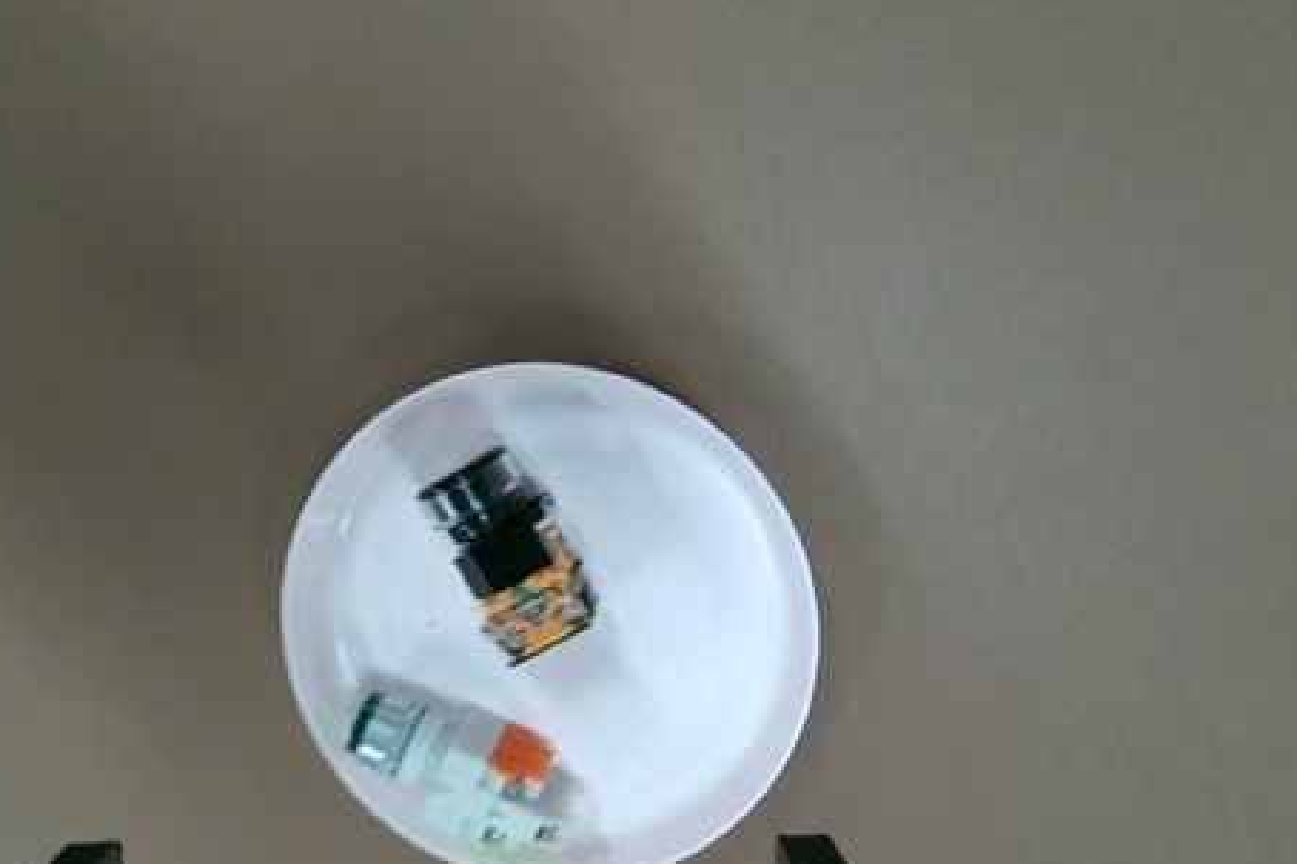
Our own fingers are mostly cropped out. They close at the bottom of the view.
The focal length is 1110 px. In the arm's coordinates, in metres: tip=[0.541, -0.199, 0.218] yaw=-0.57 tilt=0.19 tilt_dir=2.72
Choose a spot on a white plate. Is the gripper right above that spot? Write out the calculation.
White plate: at (671, 708)
Where the gripper would land: (603, 539)
Error right in the picture ≈ 0.024 m
Error up in the picture ≈ -0.060 m
Picture right, in the arm's axes = (cos(yaw), sin(yaw)) = (cos(-0.57), sin(-0.57)) = (0.842, -0.540)
Picture up, in the arm's axes = (-sin(yaw), cos(yaw)) = (0.540, 0.842)
Move = error right · picture right + error up · picture up = 0.024 · (0.842, -0.540) + (-0.060) · (0.540, 0.842) = (-0.012, -0.063) m
Target = tip + move = (0.541, -0.199) + (-0.012, -0.063) = (0.529, -0.262) m
Distance to move = √((-0.012)² + (-0.063)²) = 0.064 m
Lined up (within 0.02 m)? 0.064 ≥ 0.02, so no
